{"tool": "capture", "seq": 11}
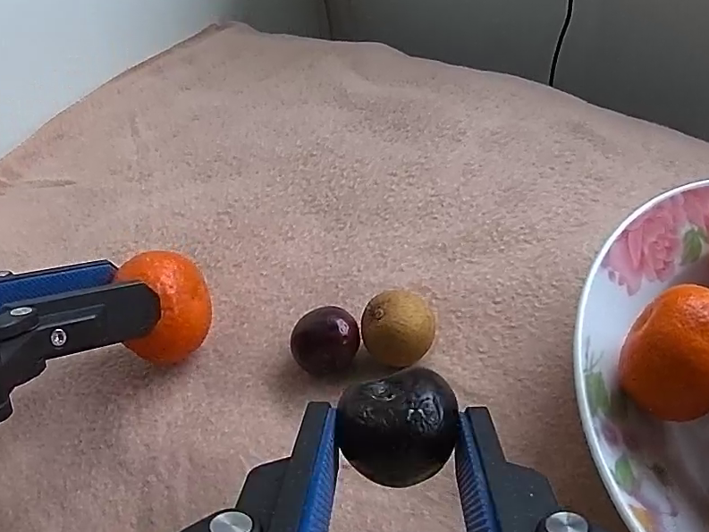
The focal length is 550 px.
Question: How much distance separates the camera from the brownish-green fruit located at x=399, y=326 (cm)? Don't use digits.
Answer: eighteen centimetres

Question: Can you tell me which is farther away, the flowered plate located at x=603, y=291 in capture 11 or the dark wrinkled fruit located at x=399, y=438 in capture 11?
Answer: the flowered plate

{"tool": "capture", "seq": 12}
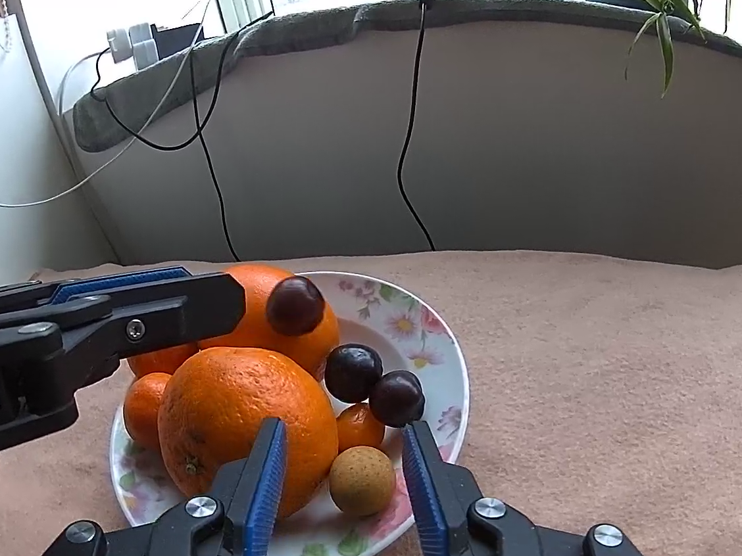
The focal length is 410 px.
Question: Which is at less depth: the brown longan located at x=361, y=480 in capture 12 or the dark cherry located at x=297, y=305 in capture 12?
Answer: the brown longan

